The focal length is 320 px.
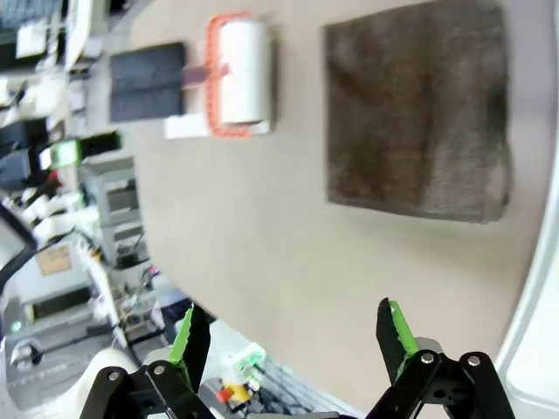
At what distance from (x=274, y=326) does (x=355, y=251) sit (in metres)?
0.196

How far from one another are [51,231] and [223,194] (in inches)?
69.12

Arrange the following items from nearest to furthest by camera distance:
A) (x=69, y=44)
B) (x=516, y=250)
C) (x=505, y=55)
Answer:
(x=505, y=55) < (x=516, y=250) < (x=69, y=44)

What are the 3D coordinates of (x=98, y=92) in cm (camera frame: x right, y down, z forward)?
(-239.8, -163.7, 355.2)

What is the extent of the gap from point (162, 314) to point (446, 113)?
2.250 meters

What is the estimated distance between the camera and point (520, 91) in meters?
0.164

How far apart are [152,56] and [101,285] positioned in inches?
86.70

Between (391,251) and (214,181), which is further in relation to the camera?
(214,181)

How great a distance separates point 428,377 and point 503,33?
0.217 metres

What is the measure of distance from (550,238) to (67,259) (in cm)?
308.8

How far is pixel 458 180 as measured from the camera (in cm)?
20.3

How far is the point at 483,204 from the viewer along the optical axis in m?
0.192

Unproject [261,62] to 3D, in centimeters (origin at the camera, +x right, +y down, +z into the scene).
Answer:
(-1.8, -15.8, 30.4)

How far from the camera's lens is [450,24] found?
17.5 centimetres

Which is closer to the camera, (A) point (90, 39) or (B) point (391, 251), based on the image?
(B) point (391, 251)

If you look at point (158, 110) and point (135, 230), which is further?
point (135, 230)

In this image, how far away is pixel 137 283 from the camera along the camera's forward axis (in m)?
2.180

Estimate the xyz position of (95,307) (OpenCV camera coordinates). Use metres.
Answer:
(-1.702, 0.861, 2.547)

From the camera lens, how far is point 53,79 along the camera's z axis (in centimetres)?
373.7

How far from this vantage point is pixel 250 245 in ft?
1.415

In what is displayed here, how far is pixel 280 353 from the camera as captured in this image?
1.451 feet

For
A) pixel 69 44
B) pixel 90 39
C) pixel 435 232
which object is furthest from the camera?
pixel 69 44

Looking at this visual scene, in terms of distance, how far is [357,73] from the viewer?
0.809 ft
